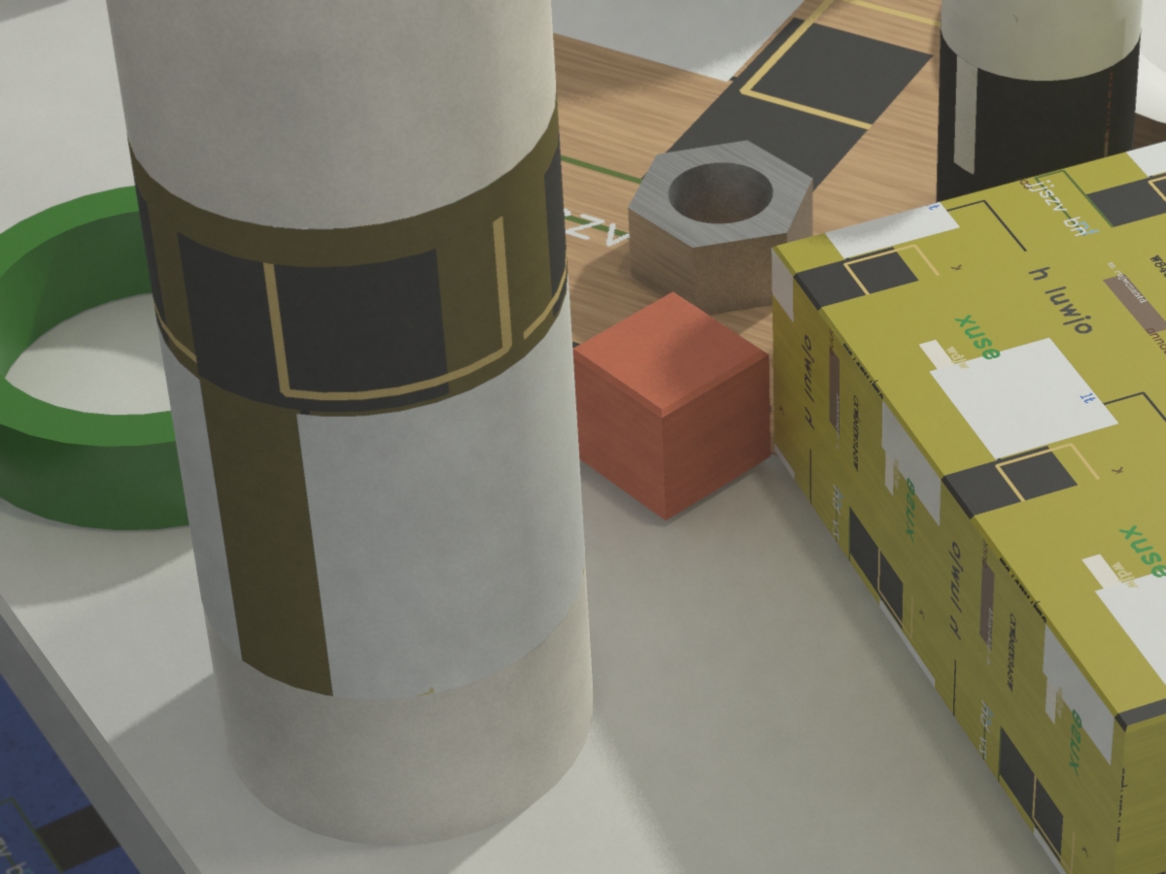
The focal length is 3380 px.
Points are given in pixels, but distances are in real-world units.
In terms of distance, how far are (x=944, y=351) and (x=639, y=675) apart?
0.301 feet

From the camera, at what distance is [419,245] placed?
1.882ft

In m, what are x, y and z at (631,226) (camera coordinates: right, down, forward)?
(0.011, -0.049, 0.791)

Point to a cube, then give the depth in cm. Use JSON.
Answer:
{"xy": [671, 405], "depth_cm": 71.5}

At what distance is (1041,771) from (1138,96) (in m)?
0.24

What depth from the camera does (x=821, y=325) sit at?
2.283 feet

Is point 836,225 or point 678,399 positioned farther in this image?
point 836,225

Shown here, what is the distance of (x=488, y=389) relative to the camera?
0.60 metres

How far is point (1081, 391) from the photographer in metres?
0.67

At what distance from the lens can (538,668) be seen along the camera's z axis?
2.138 ft

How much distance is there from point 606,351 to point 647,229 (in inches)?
2.53

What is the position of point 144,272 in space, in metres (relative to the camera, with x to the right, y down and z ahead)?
(-0.104, -0.039, 0.801)

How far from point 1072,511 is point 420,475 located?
128 mm

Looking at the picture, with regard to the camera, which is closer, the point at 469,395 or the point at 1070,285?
the point at 469,395

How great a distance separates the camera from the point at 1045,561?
0.63 metres

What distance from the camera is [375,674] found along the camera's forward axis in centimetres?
63.4

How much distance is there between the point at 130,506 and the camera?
2.410 feet

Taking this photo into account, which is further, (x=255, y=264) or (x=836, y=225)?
(x=836, y=225)
